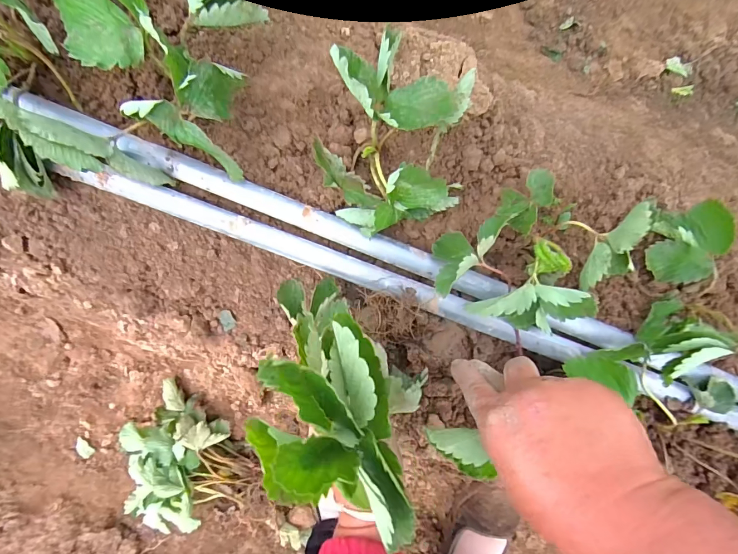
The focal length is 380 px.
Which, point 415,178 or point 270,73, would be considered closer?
point 415,178

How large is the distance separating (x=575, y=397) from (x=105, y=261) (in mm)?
405

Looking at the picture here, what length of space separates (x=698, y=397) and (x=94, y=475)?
0.815 metres

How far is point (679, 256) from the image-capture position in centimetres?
32.2

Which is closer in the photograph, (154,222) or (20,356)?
(154,222)

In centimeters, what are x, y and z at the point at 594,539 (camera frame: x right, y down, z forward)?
(10.9, 12.7, 18.3)

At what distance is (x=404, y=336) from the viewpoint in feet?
1.092

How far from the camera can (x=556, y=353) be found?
333 mm

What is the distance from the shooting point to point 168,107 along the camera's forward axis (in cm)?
27.3

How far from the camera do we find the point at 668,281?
0.329 metres

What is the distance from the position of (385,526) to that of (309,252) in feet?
0.696

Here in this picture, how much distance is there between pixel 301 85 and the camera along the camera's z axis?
335mm

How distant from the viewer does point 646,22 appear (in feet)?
1.690

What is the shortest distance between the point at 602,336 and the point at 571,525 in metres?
0.193

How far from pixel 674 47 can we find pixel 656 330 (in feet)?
1.437

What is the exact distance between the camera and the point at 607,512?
0.182 meters

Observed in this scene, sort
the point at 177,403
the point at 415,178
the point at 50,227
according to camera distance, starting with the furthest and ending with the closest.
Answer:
the point at 177,403
the point at 50,227
the point at 415,178

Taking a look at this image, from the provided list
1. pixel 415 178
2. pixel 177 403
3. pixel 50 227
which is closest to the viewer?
pixel 415 178

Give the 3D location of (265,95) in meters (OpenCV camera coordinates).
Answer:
(-0.093, -0.164, 0.340)

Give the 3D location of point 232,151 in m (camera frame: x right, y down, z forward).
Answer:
(-0.127, -0.116, 0.351)

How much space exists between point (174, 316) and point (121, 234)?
0.298 feet

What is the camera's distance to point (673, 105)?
1.683ft
